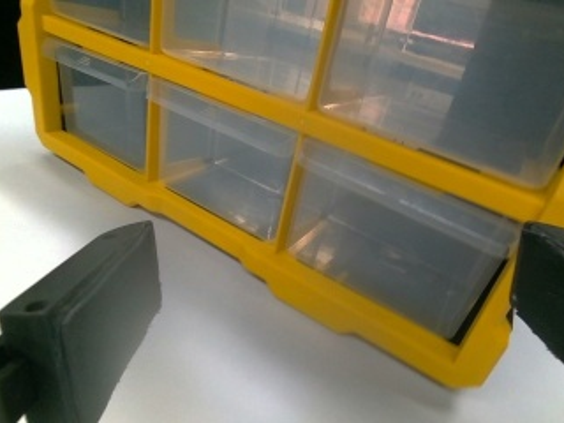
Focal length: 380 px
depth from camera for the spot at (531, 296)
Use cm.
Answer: Roughly 8.5 centimetres.
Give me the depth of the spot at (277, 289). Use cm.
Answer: Looks like 24.4 centimetres.
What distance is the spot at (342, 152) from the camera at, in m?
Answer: That's 0.198 metres.
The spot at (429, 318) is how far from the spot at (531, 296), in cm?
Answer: The distance is about 13.1 centimetres.
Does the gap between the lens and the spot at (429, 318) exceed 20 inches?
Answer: no
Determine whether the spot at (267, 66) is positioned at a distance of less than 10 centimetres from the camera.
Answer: no
